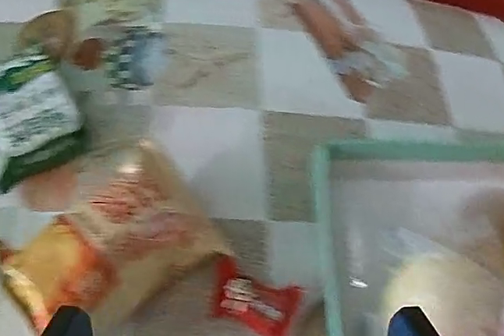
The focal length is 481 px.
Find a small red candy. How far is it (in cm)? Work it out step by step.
Pixel: (251, 300)
Opposite edges: (214, 286), (293, 320)
Size in the image = √((293 − 214)² + (320 − 286)²) = 86 px
True size ≈ 3.7 cm
Distance = focal length × true size ÷ size in the image = 481 × 3.7 ÷ 86 = 20.7 cm
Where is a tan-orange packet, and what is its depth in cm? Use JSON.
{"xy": [122, 245], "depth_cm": 17.4}
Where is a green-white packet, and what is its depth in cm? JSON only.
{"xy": [33, 113], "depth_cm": 22.0}
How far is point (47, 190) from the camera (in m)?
0.227
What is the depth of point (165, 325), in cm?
20.1
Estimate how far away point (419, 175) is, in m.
0.247
